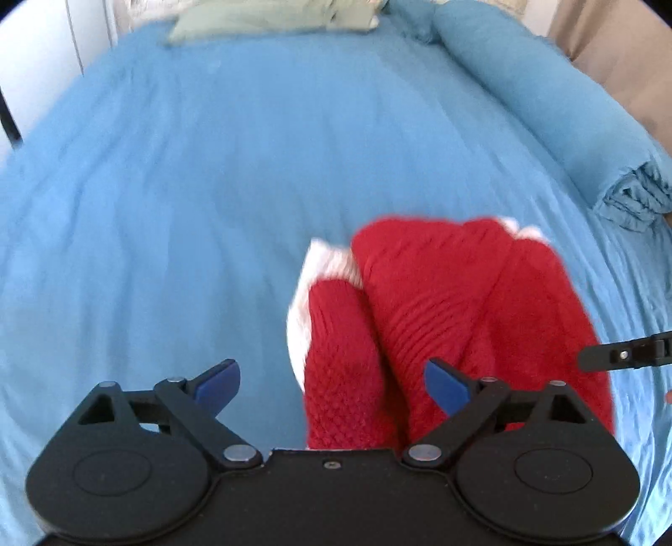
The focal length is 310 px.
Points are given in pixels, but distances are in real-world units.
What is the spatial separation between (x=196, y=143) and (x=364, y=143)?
0.750ft

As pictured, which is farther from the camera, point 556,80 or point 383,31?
point 383,31

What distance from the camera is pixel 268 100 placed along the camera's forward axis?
0.424 metres

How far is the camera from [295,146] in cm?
37.5

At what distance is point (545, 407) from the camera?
74 millimetres

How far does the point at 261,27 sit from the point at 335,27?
0.680 feet

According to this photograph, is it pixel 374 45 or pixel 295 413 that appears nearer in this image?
pixel 295 413

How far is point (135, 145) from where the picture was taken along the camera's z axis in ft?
1.164

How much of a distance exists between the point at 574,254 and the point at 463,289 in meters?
0.302

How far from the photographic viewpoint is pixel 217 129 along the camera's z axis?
38.1 cm

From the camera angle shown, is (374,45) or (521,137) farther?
(374,45)

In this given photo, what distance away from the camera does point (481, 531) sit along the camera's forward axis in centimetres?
3.8

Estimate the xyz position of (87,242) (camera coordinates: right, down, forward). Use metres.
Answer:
(-0.280, -0.059, 0.278)

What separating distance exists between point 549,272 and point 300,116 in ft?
1.258

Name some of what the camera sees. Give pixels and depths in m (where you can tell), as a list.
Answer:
- pillow (269, 17)
- bed (210, 189): 0.334 m

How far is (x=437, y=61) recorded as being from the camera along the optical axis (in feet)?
1.999

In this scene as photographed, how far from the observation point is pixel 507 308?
19.3 cm

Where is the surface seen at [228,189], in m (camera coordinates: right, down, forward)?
(-0.120, -0.121, 0.338)
